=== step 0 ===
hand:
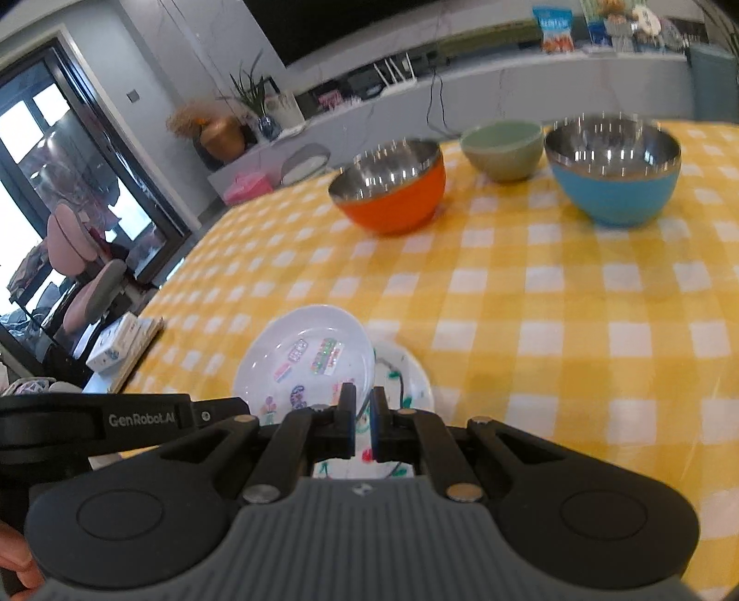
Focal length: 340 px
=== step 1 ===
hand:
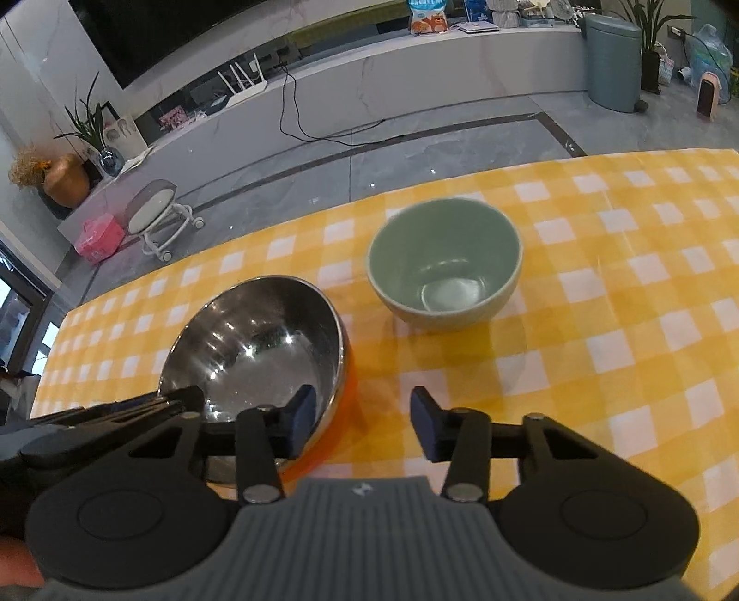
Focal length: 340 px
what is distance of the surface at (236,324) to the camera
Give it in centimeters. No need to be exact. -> 20 centimeters
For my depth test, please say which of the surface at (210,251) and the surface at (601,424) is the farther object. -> the surface at (210,251)
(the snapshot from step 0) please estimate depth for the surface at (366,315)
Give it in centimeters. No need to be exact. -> 30 centimeters
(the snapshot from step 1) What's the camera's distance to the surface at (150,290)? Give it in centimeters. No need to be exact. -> 38 centimeters
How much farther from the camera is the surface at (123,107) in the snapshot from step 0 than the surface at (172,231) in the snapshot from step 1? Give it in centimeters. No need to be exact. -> 40 centimeters
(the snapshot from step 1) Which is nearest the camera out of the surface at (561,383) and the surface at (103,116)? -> the surface at (561,383)
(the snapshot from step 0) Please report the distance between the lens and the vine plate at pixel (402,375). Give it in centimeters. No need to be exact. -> 22 centimeters
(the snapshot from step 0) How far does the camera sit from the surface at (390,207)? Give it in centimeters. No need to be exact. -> 31 centimeters
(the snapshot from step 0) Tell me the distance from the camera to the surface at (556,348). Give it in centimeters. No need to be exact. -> 20 centimeters
